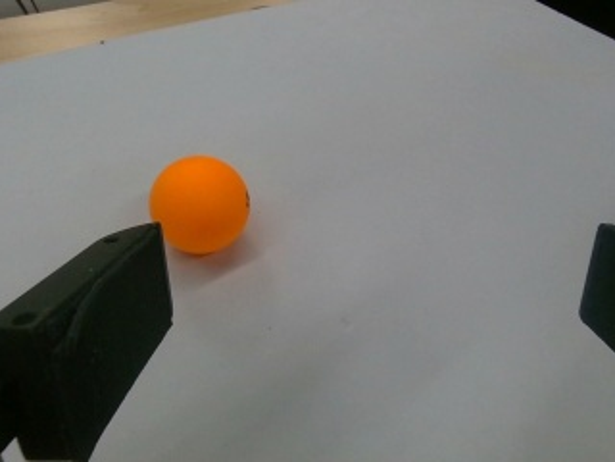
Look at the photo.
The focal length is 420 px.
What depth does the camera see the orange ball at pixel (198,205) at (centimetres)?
around 16.4 centimetres
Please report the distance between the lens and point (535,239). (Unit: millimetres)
around 210 millimetres
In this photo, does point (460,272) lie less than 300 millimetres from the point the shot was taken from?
yes
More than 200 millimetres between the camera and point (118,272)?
no
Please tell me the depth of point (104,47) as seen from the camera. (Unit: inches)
around 11.3 inches
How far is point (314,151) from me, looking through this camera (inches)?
around 9.4 inches
